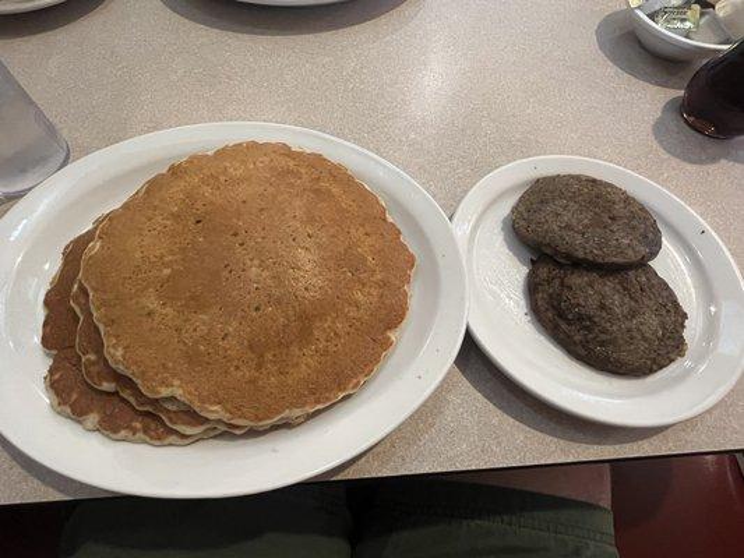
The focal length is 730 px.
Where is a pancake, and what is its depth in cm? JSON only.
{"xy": [250, 285], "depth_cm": 41.3}
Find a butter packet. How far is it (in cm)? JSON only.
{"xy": [679, 18], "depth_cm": 64.4}
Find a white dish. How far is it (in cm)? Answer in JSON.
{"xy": [670, 41], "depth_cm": 62.7}
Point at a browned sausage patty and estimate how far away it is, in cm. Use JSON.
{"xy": [609, 315], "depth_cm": 45.6}
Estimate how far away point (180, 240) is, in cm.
42.5
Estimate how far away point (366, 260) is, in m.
0.441
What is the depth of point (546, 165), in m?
0.534
